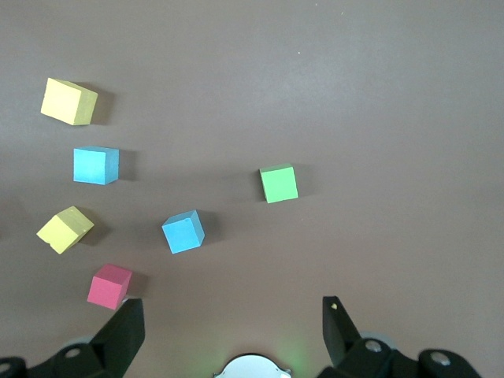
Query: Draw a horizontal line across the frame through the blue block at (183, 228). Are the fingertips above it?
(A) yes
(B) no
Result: B
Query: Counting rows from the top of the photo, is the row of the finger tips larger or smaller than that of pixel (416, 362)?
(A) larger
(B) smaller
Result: B
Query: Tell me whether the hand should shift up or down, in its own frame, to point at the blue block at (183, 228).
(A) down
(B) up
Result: A
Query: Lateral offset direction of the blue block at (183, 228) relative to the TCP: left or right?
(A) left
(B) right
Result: A
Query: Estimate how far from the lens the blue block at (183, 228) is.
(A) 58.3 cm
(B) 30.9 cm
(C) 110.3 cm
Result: A
